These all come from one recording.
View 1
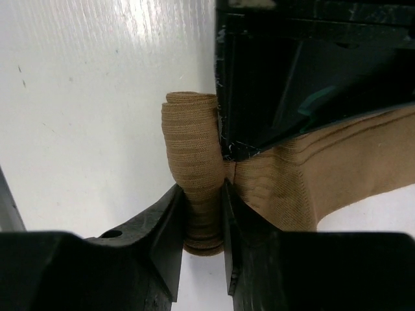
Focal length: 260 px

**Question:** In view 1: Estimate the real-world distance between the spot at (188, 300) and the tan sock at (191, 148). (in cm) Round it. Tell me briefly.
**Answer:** Close to 13cm.

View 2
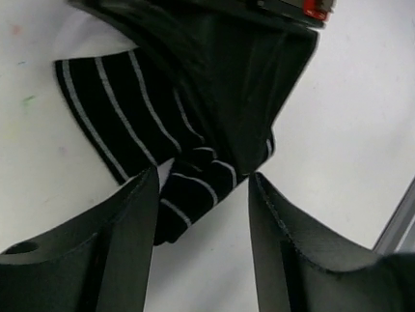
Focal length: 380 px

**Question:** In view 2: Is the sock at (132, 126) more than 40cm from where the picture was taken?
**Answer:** No.

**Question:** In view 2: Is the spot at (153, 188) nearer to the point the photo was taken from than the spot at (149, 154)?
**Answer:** Yes.

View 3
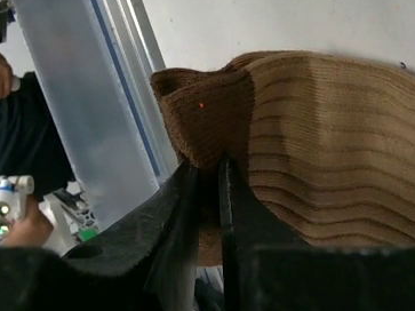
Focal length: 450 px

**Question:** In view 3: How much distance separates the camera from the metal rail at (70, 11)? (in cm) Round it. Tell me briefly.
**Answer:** 42cm, roughly.

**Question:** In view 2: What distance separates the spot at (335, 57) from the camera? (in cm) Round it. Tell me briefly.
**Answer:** It's roughly 29cm from the lens.

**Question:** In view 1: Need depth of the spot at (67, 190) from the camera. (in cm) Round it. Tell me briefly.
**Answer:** Depth: 16cm.

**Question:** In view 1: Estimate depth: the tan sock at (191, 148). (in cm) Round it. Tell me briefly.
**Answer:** It's roughly 12cm from the lens.

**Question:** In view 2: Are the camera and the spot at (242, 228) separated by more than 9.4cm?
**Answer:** Yes.

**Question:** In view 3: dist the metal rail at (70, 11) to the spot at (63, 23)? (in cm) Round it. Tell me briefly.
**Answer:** About 5cm apart.

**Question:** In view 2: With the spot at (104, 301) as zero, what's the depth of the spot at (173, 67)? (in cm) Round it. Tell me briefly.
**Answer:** 8cm more distance.

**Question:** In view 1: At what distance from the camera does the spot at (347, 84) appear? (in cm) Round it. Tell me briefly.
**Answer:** 9cm or so.

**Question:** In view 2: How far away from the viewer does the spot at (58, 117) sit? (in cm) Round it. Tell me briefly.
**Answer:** Depth: 20cm.

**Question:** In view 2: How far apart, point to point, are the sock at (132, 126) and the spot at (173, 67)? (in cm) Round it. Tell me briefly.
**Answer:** ~5cm

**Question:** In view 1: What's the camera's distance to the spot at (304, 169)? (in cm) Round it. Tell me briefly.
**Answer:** It's roughly 14cm from the lens.

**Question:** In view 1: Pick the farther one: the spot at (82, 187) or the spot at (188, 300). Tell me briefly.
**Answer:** The farther one is the spot at (188, 300).

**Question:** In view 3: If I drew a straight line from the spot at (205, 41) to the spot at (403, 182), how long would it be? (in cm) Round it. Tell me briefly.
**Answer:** It's about 12cm.

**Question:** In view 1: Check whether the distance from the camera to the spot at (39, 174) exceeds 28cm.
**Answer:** No.

